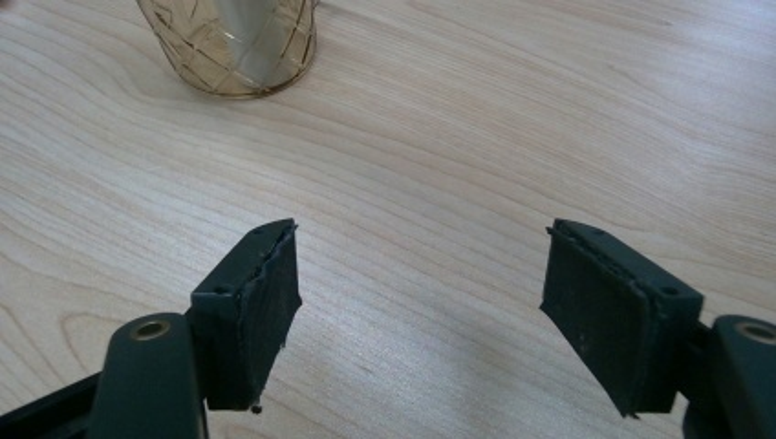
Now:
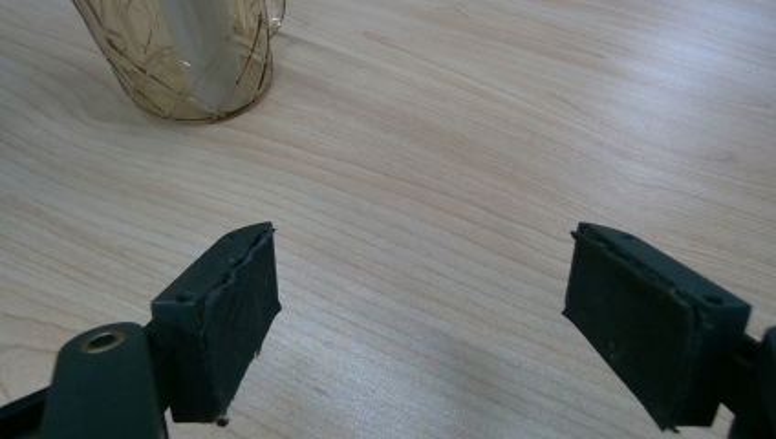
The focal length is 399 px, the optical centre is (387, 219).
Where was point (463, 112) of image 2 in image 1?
[513, 87]
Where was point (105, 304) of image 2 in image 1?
[160, 277]
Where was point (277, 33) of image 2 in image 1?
[320, 4]
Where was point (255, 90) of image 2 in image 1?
[299, 64]
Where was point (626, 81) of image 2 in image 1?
[695, 51]
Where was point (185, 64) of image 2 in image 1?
[230, 38]
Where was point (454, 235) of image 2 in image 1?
[503, 216]
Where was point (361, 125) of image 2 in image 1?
[406, 100]
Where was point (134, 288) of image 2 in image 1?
[186, 262]
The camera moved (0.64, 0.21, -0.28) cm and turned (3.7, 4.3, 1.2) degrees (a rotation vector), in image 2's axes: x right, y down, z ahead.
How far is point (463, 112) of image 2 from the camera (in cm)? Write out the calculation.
In image 1: (513, 87)
Lens distortion: small
Without the rotation = (513, 87) rotated by (-3.7, -4.3, -1.2) degrees = (476, 115)
Parallax in x = 476 - 463 = 13 px
Pixels from centre = 476 - 387 = 89 px
Depth = (focal length * move right - pixels from centre * move ahead) / parallax = (399 * 0.64 - 89 * (-0.28)) / 13 = (255.36 - (-24.92)) / 13 = 280.28 / 13 = 21.6 cm
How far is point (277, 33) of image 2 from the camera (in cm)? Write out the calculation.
In image 1: (320, 4)
Lens distortion: small
Without the rotation = (320, 4) rotated by (-3.7, -4.3, -1.2) degrees = (287, 35)
Parallax in x = 287 - 277 = 10 px
Pixels from centre = 287 - 387 = -100 px
Depth = (focal length * move right - pixels from centre * move ahead) / parallax = (399 * 0.64 - (-100) * (-0.28)) / 10 = (255.36 - 28) / 10 = 227.36 / 10 = 22.7 cm
